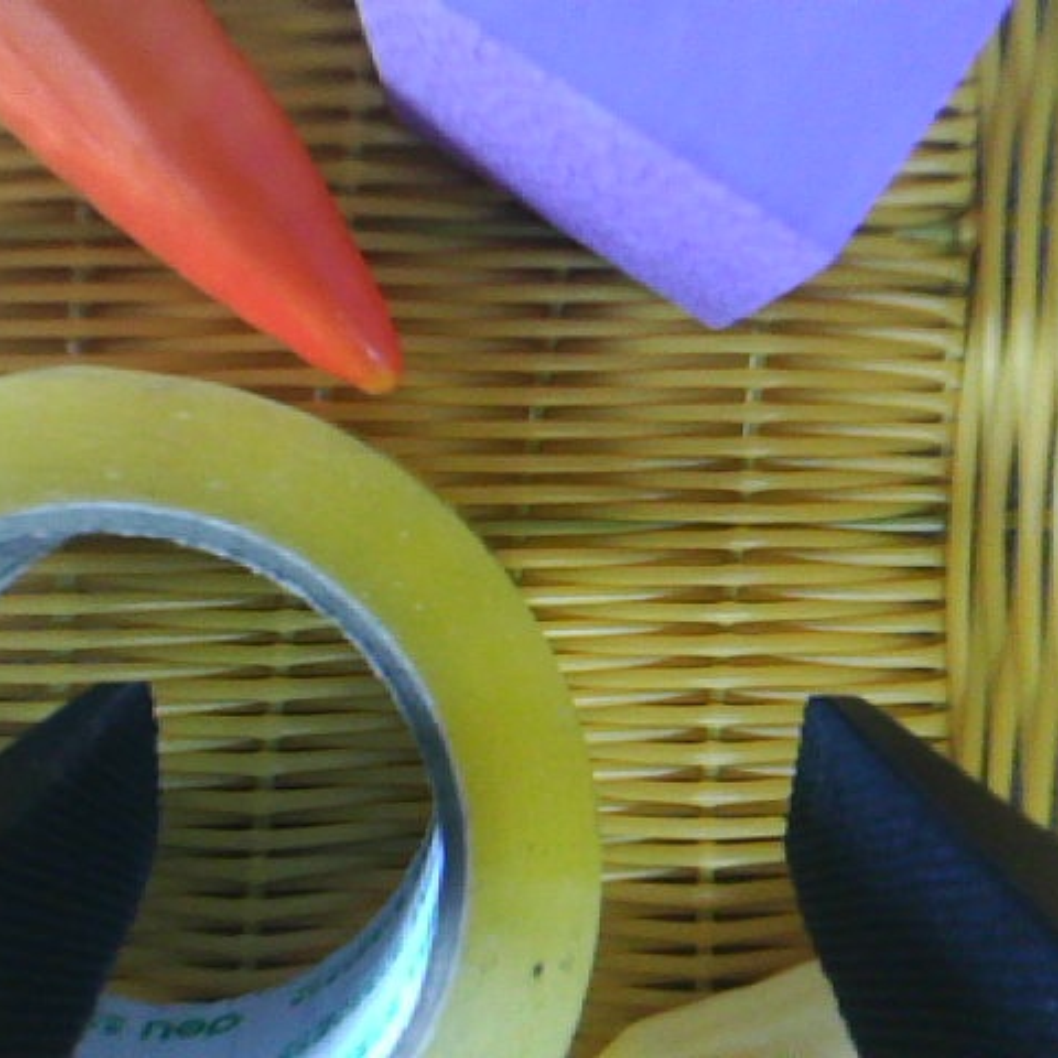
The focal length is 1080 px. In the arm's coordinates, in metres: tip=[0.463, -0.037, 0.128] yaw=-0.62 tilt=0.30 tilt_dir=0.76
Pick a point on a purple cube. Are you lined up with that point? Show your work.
Purple cube: pixel (708, 133)
Going straight down, the gripper lands at: (503, 781)
Error right in the image ≈ 0.022 m
Error up in the image ≈ 0.070 m
Image right, in the arm's axes = (cos(yaw), sin(yaw)) = (cos(-0.62), sin(-0.62)) = (0.814, -0.581)
Image up, in the arm's axes = (-sin(yaw), cos(yaw)) = (0.581, 0.814)
Move = error right × image right + error up × image up = 0.022 × (0.814, -0.581) + 0.070 × (0.581, 0.814) = (0.059, 0.044) m
Goal = tip + move = (0.463, -0.037) + (0.059, 0.044) = (0.522, 0.007) m
Distance to move = √(0.059² + 0.044²) = 0.074 m
Lined up (within 0.02 m)? 0.074 ≥ 0.02, so no
